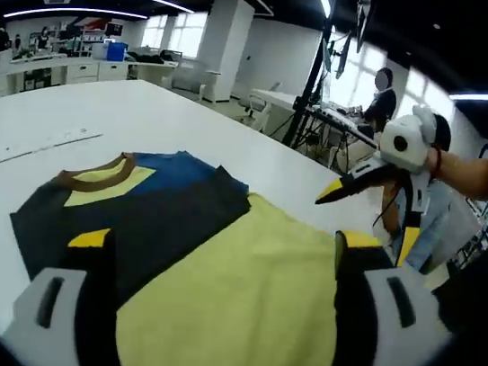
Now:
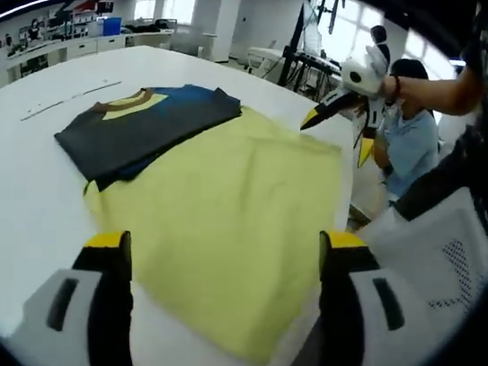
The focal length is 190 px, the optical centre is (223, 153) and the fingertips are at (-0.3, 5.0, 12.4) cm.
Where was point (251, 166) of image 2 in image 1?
[262, 307]
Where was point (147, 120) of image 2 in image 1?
[123, 219]
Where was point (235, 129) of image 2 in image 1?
[243, 234]
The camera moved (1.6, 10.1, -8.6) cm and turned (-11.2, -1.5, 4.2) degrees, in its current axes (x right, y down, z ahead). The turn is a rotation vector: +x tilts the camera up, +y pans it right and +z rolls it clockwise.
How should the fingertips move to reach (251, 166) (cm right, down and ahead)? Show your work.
Same point in image 1: (262, 307)
Lens distortion: too large to triangulate
Estimated depth ≈ 25.2 cm
Right of the camera = (x − centre x) × depth / focal length = (251 − 223) × 25.2 / 190 = 3.7 cm
Down from the camera = (y − centre y) × depth / focal length = (166 − 153) × 25.2 / 190 = 1.7 cm
From the fingertips = (right, down, depth) − fingertips = (3.7, 1.7, 25.2) − (-0.3, 5.0, 12.4) = (4.0, -3.3, 12.8) cm
Would the fingertips close on that exact spot? no
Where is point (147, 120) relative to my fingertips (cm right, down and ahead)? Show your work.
Same point in image 1: (123, 219)
Lens distortion: too large to triangulate
Estimated depth ≈ 29.0 cm
Right of the camera ≈ -12.4 cm
Down from the camera ≈ -5.3 cm
From the fingertips = (right, down, depth) − fingertips = (-12.4, -5.3, 29.0) − (-0.3, 5.0, 12.4) = (-12.1, -10.3, 16.6) cm
Would the fingertips close on that exact spot? no
